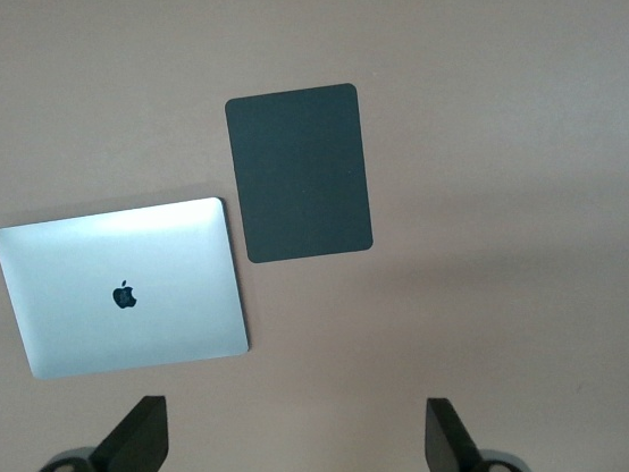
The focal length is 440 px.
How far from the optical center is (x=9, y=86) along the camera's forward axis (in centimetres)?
55.6

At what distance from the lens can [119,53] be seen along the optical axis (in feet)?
1.797

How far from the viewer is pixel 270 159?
0.559 m

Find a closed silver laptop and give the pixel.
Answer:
(127, 287)

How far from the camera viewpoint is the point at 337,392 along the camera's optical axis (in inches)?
23.67

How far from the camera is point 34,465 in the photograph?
2.058 ft

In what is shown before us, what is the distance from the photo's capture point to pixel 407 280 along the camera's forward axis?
577 millimetres

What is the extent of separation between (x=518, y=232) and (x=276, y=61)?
0.374m

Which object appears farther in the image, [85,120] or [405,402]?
[405,402]

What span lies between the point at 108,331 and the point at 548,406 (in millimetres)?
617

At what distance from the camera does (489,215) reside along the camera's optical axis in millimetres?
563

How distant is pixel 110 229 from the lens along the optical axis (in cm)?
57.1

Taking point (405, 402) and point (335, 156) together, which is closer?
point (335, 156)

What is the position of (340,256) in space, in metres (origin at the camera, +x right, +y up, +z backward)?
(0.033, -0.028, -0.575)

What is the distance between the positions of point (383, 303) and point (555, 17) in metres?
0.408

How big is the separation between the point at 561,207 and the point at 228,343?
0.472 m

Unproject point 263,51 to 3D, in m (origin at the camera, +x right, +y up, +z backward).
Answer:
(-0.061, 0.223, -0.543)
